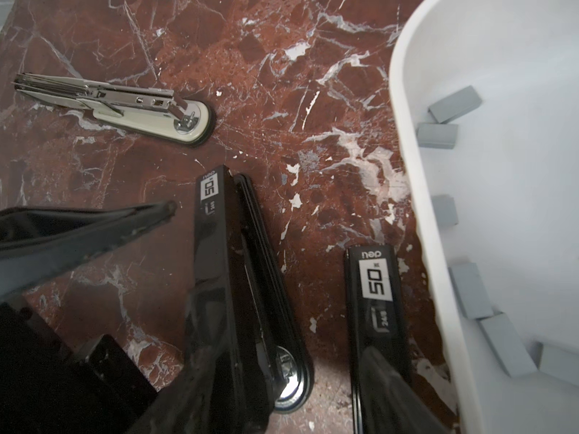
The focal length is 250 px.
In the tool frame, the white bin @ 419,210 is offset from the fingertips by 5.3 centimetres to the right, 4.7 centimetres up and 2.4 centimetres forward.
